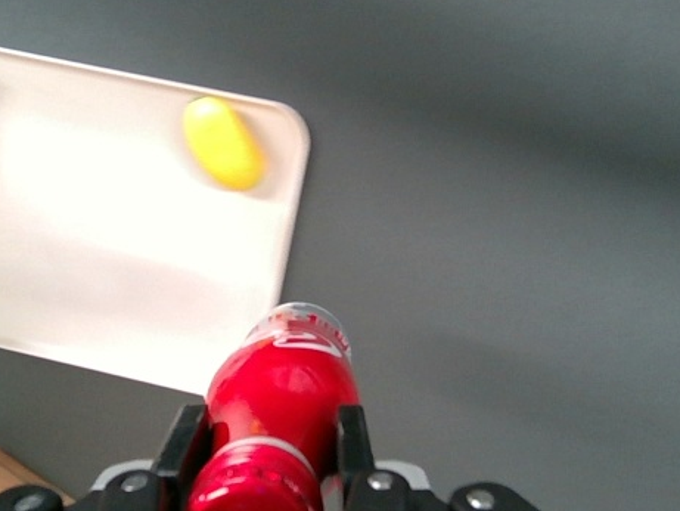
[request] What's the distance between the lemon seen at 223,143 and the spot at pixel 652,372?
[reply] 41.8 centimetres.
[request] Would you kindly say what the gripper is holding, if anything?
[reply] A red bottle
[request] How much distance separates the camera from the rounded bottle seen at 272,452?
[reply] 11.7 centimetres.
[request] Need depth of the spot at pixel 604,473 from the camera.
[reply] 53.2 centimetres.
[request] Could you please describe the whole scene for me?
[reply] A black gripper at the bottom of the view is holding a red bottle above a plain grey surface. To the upper left is a pale, shallow tray with rounded corners, and a smooth yellow object rests near one of its corners.
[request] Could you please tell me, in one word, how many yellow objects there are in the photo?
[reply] One
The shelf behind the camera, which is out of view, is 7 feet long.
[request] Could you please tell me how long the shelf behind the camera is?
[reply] 7 feet
